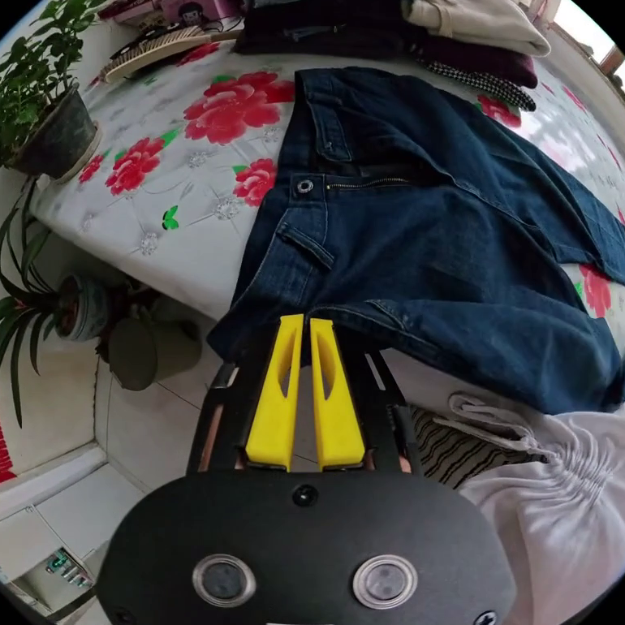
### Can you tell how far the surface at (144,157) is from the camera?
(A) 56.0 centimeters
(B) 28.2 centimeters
B

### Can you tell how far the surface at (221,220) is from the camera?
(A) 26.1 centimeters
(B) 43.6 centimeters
A

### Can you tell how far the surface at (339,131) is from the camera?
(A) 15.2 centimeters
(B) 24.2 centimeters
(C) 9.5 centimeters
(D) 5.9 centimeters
B

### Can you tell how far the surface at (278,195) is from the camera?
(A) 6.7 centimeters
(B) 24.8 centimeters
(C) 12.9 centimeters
B

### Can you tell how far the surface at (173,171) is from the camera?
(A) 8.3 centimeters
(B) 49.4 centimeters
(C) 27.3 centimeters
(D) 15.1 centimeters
C

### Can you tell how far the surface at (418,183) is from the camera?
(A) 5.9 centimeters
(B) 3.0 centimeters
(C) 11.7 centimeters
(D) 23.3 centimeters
D

